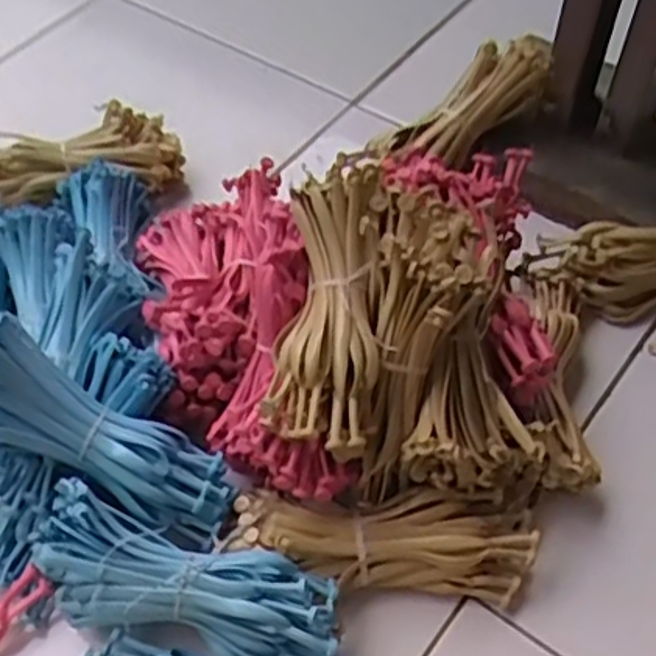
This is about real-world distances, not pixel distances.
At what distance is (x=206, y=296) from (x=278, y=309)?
0.262ft

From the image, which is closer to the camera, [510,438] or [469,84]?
[510,438]

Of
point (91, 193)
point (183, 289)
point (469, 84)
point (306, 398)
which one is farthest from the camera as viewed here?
point (469, 84)

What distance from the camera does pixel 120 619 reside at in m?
0.610

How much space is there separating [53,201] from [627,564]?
607 millimetres

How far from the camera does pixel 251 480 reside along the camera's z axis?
2.287 ft

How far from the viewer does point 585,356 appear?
2.519ft

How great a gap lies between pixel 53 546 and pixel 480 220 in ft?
1.259

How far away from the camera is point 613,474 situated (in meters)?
0.699

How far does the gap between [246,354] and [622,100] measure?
1.460ft

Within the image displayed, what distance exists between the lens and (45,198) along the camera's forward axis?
86.5 cm

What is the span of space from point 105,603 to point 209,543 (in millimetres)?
82

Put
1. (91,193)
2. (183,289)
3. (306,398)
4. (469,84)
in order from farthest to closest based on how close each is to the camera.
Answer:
(469,84) > (91,193) > (183,289) > (306,398)

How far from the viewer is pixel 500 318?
0.647 metres

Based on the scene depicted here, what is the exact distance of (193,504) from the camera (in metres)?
0.636

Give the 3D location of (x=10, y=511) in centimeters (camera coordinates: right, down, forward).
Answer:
(-23.0, 13.3, 63.4)

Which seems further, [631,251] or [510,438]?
[631,251]

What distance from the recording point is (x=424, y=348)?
60.0cm

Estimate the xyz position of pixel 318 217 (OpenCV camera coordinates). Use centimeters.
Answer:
(-0.7, -7.9, 63.3)

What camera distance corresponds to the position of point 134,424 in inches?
25.12

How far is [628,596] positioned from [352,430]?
0.824ft

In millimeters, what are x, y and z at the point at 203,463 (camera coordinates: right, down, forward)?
(-93, 101, 655)

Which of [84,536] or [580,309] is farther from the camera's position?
[580,309]
